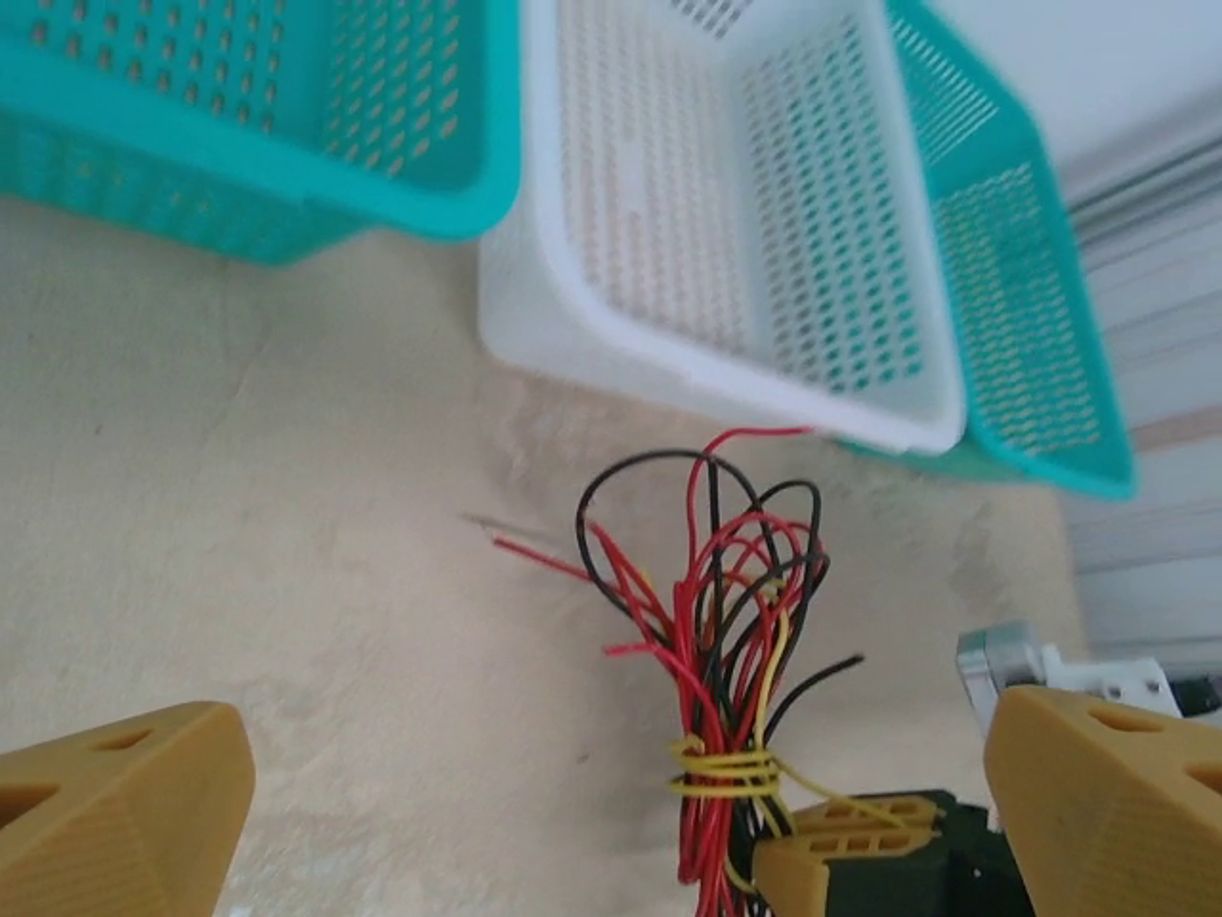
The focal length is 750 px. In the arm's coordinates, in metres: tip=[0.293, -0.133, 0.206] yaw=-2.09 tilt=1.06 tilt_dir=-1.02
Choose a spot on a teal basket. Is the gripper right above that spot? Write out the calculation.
Teal basket: pixel (405, 85)
Where the gripper would land: (207, 750)
Gap right in the picture ~ 0.001 m
Gap up in the picture ~ 0.215 m
Picture right, in the arm's axes = (cos(yaw), sin(yaw)) = (cos(-2.09), sin(-2.09)) = (-0.496, -0.868)
Picture up, in the arm's axes = (-sin(yaw), cos(yaw)) = (0.868, -0.496)
Move = gap right * picture right + gap up * picture up = 0.001 * (-0.496, -0.868) + 0.215 * (0.868, -0.496) = (0.186, -0.108) m
Target = tip + move = (0.293, -0.133) + (0.186, -0.108) = (0.479, -0.241) m
Distance to move = sqrt(0.186**2 + (-0.108)**2) = 0.215 m
Lined up (within 0.02 m)? 0.215 >= 0.02, so no
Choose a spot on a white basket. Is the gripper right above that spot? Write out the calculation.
White basket: pixel (715, 249)
Where the gripper would land: (207, 750)
Gap right in the picture ~ 0.220 m
Gap up in the picture ~ 0.288 m
Picture right, in the arm's axes = (cos(yaw), sin(yaw)) = (cos(-2.09), sin(-2.09)) = (-0.496, -0.868)
Picture up, in the arm's axes = (-sin(yaw), cos(yaw)) = (0.868, -0.496)
Move = gap right * picture right + gap up * picture up = 0.220 * (-0.496, -0.868) + 0.288 * (0.868, -0.496) = (0.141, -0.334) m
Target = tip + move = (0.293, -0.133) + (0.141, -0.334) = (0.434, -0.467) m
Distance to move = sqrt(0.141**2 + (-0.334)**2) = 0.363 m
Lined up (within 0.02 m)? 0.363 >= 0.02, so no
